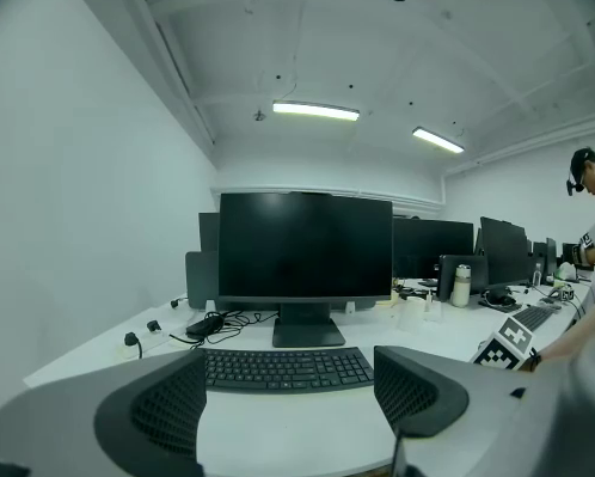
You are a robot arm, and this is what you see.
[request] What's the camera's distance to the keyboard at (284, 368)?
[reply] 328 mm
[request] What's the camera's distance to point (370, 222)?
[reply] 541 mm
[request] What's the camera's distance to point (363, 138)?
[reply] 3547 mm
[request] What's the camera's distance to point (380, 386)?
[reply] 69 mm
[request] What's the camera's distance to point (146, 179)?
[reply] 1367 mm
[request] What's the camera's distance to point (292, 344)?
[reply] 445 mm
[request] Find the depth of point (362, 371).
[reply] 311 mm
